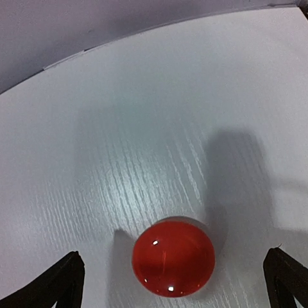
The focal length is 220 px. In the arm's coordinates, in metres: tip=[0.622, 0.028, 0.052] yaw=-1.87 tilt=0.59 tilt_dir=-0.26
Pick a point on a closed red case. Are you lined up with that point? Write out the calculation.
Closed red case: at (174, 256)
Going straight down, the gripper lands at: (174, 253)
Error right in the image ≈ 0.000 m
Error up in the image ≈ -0.002 m
Image right, in the arm's axes = (cos(yaw), sin(yaw)) = (cos(-1.87), sin(-1.87)) = (-0.295, -0.956)
Image up, in the arm's axes = (-sin(yaw), cos(yaw)) = (0.956, -0.295)
Move = error right × image right + error up × image up = 0.000 × (-0.295, -0.956) + (-0.002) × (0.956, -0.295) = (-0.002, 0.001) m
Goal = tip + move = (0.622, 0.028) + (-0.002, 0.001) = (0.620, 0.029) m
Length of the move = √((-0.002)² + 0.001²) = 0.002 m
Lined up (within 0.02 m)? 0.002 < 0.02, so yes
